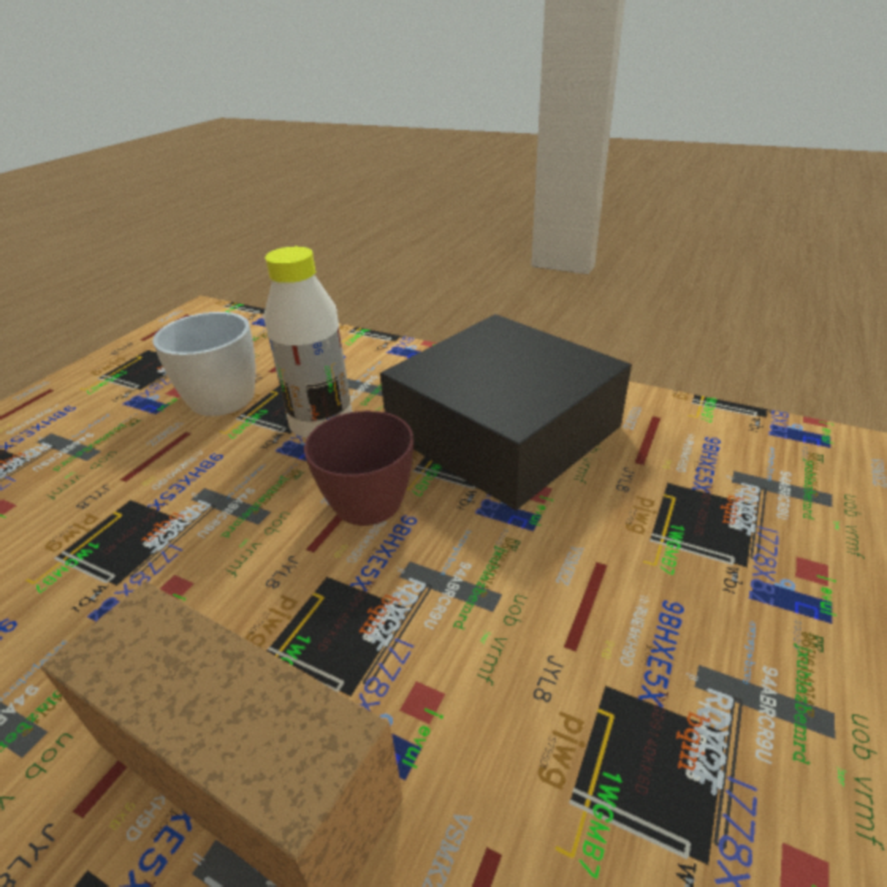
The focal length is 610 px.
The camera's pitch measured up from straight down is 53 degrees.
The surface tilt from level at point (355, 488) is 84 degrees.
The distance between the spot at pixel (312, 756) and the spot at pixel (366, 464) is 22.2 cm.
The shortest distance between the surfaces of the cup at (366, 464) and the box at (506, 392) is 2.5 cm.
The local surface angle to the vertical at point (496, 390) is 90 degrees.
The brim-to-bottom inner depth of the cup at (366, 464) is 4.1 cm.
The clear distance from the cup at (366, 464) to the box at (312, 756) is 10.7 cm.
